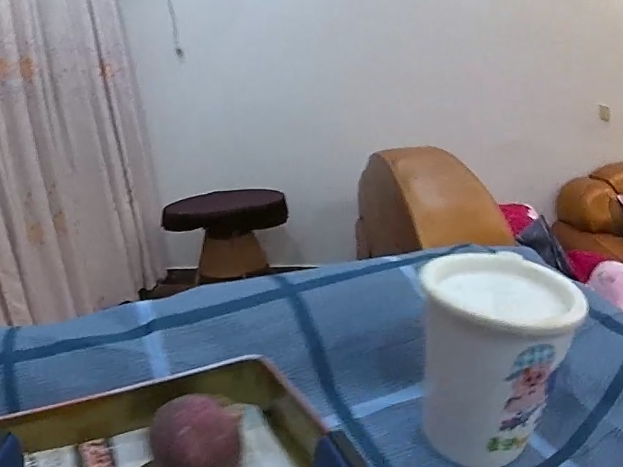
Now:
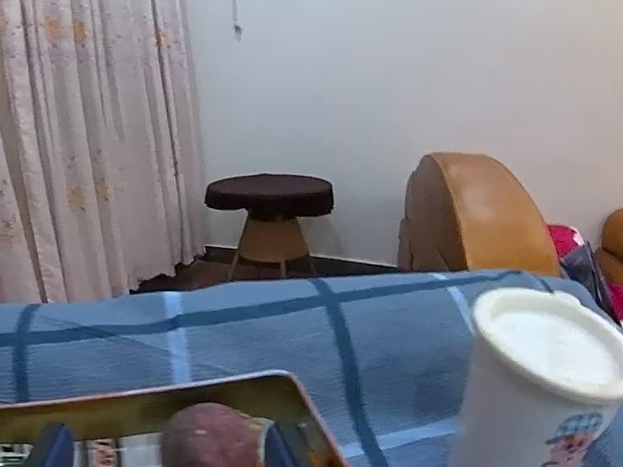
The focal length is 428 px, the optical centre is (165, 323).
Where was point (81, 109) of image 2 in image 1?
[33, 145]
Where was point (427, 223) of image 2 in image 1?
[382, 219]
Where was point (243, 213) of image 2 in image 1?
[200, 232]
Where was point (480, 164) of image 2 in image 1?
[426, 155]
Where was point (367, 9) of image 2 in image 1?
[304, 18]
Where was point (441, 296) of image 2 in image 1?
[395, 275]
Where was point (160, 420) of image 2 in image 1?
[146, 416]
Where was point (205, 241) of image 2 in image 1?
[165, 264]
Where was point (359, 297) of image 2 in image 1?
[317, 285]
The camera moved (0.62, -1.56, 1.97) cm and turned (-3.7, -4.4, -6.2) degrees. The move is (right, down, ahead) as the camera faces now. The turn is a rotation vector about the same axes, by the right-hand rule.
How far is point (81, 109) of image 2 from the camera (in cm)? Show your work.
In image 1: (33, 145)
Lens distortion: too large to triangulate
Depth ≈ 151.5 cm
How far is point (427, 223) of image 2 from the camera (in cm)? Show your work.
In image 1: (382, 219)
Lens distortion: too large to triangulate
Depth ≈ 121.4 cm
